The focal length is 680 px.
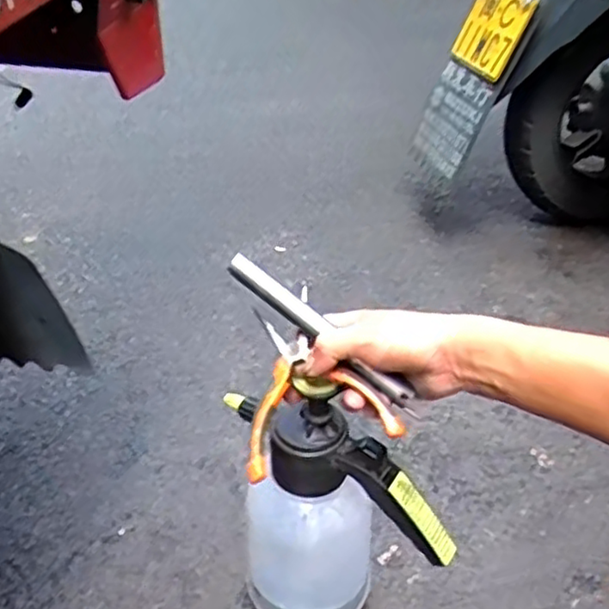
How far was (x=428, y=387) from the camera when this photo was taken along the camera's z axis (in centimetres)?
50.6

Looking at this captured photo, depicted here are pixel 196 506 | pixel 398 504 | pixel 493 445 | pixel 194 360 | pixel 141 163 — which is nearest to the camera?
pixel 398 504

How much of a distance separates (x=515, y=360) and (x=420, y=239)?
0.845 metres

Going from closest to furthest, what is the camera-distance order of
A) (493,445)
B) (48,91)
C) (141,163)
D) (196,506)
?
(196,506) < (493,445) < (141,163) < (48,91)

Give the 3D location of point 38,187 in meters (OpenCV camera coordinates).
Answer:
(-0.563, -0.249, 1.434)

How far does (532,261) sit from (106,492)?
0.817 metres

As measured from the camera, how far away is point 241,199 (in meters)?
1.402

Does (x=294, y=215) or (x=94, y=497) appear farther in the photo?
(x=294, y=215)

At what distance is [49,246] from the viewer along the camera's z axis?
4.133ft

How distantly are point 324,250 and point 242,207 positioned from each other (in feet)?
0.719

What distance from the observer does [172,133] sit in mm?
1649

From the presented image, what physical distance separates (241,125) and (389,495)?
132.4 cm

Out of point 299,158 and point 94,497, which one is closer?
point 94,497

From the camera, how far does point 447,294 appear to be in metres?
1.157

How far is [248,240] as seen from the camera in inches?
51.39

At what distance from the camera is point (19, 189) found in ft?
4.674

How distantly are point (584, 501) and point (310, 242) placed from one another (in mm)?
657

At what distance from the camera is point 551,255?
1.245 metres

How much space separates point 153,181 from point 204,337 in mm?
538

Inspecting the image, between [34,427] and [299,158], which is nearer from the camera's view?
[34,427]

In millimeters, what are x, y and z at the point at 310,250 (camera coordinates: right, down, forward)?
(12, -100, 1254)

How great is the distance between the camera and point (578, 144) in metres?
1.237

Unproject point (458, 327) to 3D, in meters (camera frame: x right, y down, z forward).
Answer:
(0.111, 0.016, 0.484)
